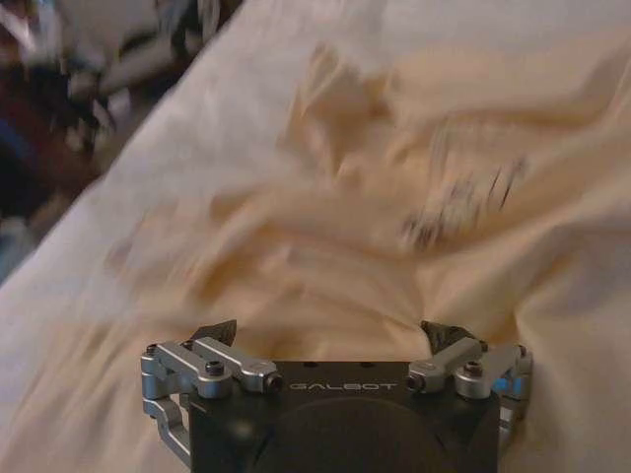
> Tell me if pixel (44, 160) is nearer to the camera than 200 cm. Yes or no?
yes
